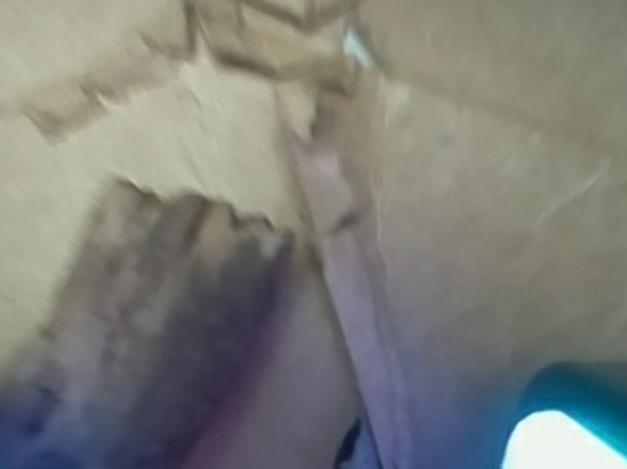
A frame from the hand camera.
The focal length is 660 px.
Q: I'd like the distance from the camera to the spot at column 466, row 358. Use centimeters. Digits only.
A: 8.7
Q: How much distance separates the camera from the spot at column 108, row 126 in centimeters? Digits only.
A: 8.2
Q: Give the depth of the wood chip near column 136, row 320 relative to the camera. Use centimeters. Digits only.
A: 7.5
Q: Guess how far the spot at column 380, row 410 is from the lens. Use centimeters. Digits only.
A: 8.5
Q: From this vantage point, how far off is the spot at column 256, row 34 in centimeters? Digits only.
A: 8.3
